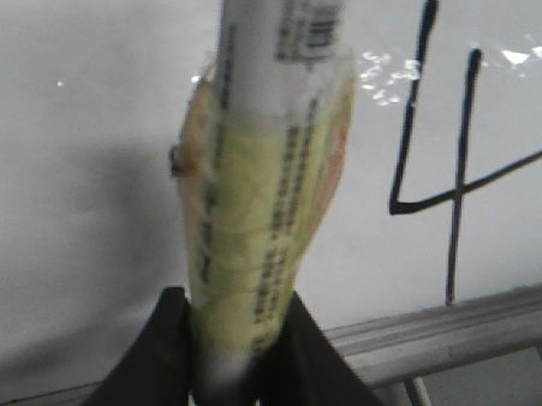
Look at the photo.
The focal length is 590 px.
Which is closer to where the photo was taken from, the marker at x=269, y=177 or the point at x=333, y=258? Tell me briefly. Answer: The marker at x=269, y=177 is closer.
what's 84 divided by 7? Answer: 84 divided by 7 is 12.
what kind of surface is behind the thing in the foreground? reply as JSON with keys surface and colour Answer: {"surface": "smooth, slightly glossy board", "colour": "light grey or white"}
I want the one farther from the camera, the point at x=148, y=327 or the point at x=58, y=114. Tell me briefly. Answer: The point at x=58, y=114 is farther.
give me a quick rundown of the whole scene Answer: A blurry, upright white and yellow object with dark printing fills the middle of the view, with dark gripper-like parts around its lower end. Behind it is a pale, slightly shiny board with black lines drawn at the right. A grey edge or ledge runs along the bottom of the board.
Does the point at x=85, y=201 fall at a range of less than 340mm from the camera? Return a boolean. Answer: true
How much extra distance from the camera does the point at x=148, y=107 have compared with the point at x=238, y=10? Tell me briefly. Answer: Approximately 69mm.
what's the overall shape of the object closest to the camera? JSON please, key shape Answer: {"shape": "long and roughly cylindrical"}
